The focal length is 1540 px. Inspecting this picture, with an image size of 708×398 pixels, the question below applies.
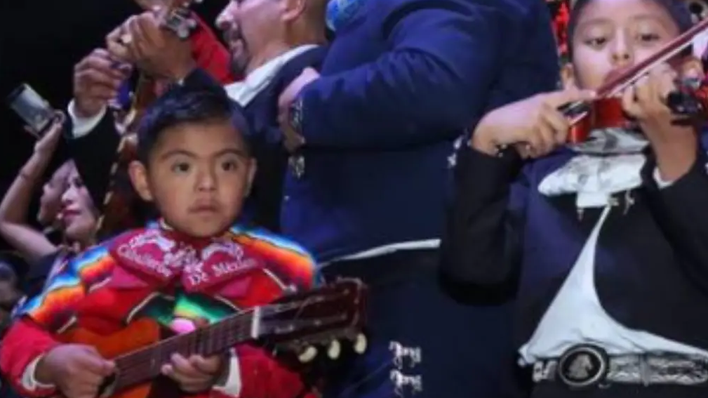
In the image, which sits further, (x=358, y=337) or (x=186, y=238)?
(x=186, y=238)

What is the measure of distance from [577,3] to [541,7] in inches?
7.6

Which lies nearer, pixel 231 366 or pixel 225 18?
pixel 231 366

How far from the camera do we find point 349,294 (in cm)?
236

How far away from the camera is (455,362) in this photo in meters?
2.51

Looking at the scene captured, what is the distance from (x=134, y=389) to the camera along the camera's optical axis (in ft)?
8.73

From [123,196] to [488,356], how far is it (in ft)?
3.50

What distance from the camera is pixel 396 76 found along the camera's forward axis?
98.3 inches

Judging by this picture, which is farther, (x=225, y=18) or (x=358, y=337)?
(x=225, y=18)

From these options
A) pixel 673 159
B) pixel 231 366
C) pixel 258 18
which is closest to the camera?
pixel 673 159

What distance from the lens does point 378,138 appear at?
8.36 ft

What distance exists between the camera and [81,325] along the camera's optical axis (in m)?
2.80

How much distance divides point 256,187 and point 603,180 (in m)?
1.01

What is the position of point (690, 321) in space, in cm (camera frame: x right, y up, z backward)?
(49, -18, -226)

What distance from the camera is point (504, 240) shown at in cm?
241

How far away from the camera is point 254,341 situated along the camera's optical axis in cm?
258

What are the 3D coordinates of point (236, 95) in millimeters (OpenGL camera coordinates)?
(-260, 228, -3408)

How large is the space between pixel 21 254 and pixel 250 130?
9.55 ft

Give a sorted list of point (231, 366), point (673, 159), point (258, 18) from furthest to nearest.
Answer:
point (258, 18) > point (231, 366) > point (673, 159)

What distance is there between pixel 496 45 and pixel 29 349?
972mm

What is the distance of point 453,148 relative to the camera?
2630 millimetres

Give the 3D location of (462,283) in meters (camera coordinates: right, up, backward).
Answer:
(0.17, -0.13, -2.48)

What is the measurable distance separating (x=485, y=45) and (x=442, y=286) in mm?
411
